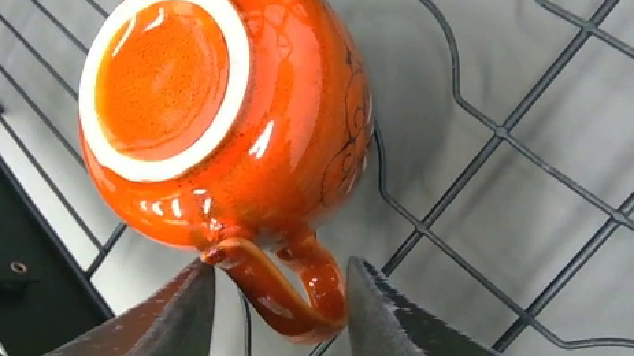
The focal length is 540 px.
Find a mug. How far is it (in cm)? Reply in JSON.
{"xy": [227, 104], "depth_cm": 11.8}
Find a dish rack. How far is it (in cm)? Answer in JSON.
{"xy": [547, 43], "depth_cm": 16.7}
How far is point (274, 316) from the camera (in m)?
0.130
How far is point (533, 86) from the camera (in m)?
0.169
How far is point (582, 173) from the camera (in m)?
0.160
